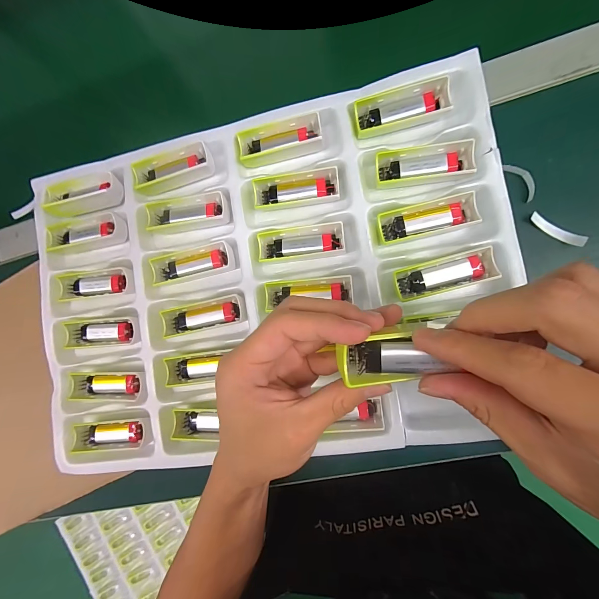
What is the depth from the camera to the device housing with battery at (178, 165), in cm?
30.4
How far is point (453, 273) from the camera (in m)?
0.25
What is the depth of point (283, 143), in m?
0.28
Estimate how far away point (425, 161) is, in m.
0.25
